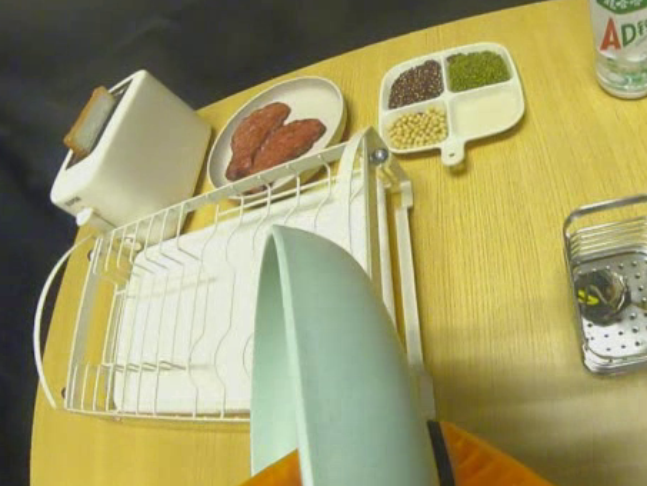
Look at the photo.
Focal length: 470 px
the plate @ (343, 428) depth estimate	85 millimeters.
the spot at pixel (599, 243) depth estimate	287 millimeters.
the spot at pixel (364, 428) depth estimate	86 millimeters.
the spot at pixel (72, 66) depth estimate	719 millimeters.
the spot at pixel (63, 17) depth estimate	625 millimeters.
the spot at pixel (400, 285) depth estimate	384 millimeters.
